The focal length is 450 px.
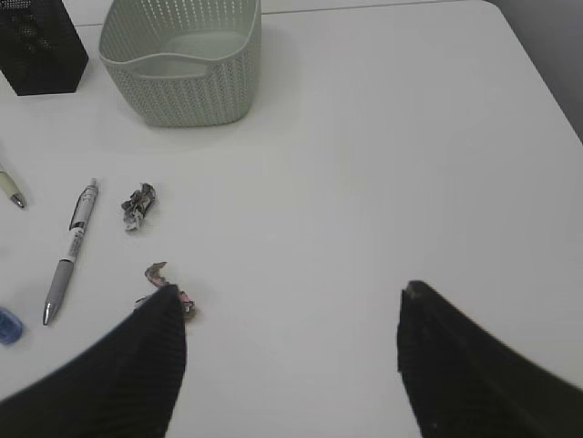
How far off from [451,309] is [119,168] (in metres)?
0.425

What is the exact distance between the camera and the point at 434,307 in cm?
10.1

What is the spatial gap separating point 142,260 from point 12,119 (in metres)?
0.269

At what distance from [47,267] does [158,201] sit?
0.109 m

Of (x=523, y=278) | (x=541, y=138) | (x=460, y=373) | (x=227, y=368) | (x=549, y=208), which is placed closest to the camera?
(x=460, y=373)

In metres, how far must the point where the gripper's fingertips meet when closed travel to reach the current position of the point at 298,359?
0.234

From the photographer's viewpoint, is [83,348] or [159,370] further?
[83,348]

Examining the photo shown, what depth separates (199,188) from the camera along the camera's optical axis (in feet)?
1.448

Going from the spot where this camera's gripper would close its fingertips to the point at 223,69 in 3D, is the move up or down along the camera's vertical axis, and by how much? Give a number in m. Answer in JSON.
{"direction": "up", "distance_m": 0.149}

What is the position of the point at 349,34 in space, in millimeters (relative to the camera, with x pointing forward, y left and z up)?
(589, -73, 219)

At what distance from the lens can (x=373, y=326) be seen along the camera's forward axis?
0.348 metres

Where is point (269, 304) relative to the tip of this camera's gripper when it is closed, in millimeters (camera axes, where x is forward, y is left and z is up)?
(242, 19, -58)

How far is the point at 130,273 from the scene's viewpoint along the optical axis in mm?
387

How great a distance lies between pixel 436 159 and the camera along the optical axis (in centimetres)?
44.9

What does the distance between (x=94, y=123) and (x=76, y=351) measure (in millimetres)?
265

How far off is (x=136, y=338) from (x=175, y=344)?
21mm

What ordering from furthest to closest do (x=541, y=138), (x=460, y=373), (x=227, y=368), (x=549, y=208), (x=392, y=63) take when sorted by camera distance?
(x=392, y=63)
(x=541, y=138)
(x=549, y=208)
(x=227, y=368)
(x=460, y=373)

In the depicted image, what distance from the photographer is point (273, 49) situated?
57.8 centimetres

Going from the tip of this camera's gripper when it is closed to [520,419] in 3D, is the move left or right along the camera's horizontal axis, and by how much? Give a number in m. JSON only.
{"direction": "right", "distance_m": 0.033}

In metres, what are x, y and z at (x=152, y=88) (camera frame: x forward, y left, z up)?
(0.437, 0.137, 0.110)

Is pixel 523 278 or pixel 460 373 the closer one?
pixel 460 373

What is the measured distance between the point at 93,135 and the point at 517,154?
1.464ft

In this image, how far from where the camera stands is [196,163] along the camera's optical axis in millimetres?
462

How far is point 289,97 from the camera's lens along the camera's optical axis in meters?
0.520

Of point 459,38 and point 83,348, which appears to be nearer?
point 83,348

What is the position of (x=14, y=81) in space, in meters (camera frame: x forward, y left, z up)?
(0.530, 0.328, 0.141)

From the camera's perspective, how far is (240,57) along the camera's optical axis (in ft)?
1.390
